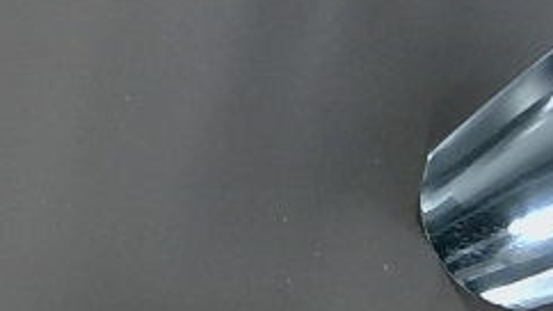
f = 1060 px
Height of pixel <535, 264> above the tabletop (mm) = 15
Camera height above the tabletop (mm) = 419
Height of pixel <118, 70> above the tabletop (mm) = 0
